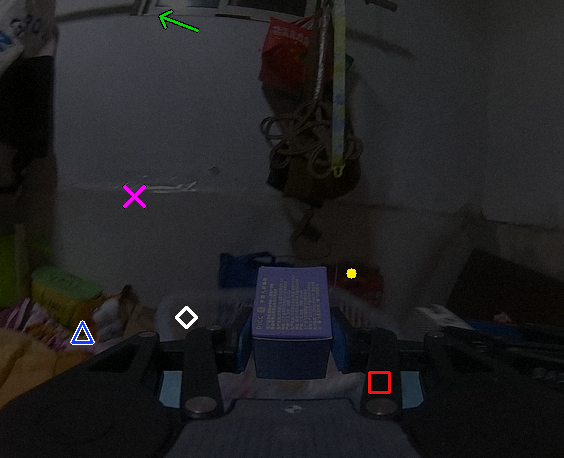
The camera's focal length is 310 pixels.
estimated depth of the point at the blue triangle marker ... 0.843 metres.
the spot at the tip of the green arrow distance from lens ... 0.861 metres.
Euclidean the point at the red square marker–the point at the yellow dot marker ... 1.117 metres.
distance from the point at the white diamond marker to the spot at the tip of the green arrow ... 1.075 metres.
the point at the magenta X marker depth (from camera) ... 0.962 metres.
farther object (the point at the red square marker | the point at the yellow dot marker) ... The point at the yellow dot marker.
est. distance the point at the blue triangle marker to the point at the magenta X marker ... 0.511 metres.
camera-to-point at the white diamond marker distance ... 0.390 metres.
